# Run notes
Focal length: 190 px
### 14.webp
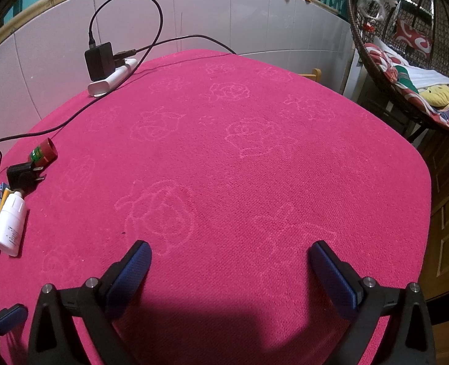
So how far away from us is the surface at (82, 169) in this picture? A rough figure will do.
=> Its depth is about 14 cm.
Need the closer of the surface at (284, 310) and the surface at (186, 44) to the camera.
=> The surface at (284, 310).
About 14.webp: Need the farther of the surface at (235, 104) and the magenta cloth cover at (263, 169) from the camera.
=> Probably the surface at (235, 104).
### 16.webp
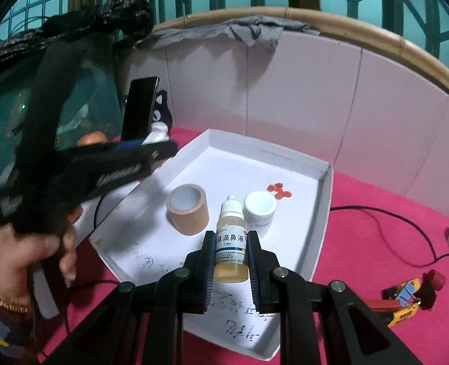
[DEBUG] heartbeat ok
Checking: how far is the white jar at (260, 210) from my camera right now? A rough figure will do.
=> Estimated at 20 cm.
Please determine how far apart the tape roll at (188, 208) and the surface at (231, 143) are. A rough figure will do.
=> Straight line: 18 cm.
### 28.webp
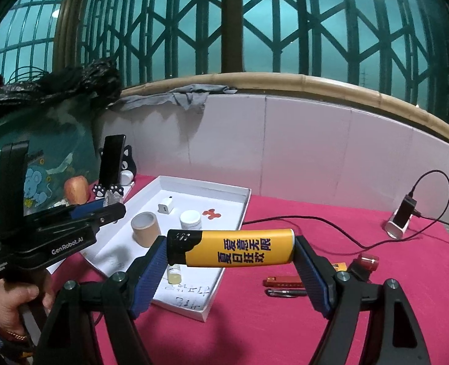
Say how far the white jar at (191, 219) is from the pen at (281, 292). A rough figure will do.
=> Roughly 19 cm in a straight line.
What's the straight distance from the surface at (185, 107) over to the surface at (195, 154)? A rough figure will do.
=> Around 13 cm, point to point.
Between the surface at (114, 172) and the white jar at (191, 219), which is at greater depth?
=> The surface at (114, 172) is further.
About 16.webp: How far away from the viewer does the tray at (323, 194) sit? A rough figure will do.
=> That's 27 cm.
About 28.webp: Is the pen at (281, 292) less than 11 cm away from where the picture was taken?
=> no
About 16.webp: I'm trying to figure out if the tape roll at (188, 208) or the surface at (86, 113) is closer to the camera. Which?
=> Going with the tape roll at (188, 208).
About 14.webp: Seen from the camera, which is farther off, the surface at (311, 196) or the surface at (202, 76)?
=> Farther: the surface at (202, 76)
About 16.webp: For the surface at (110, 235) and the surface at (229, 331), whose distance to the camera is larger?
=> The surface at (110, 235) lies farther out.
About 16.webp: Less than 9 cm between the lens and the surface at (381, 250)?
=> no
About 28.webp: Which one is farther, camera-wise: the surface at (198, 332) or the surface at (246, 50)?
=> The surface at (246, 50) is further away.
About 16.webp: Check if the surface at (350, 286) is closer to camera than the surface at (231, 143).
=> yes
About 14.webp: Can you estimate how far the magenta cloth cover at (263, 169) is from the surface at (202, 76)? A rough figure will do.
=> Somewhere around 21 cm.
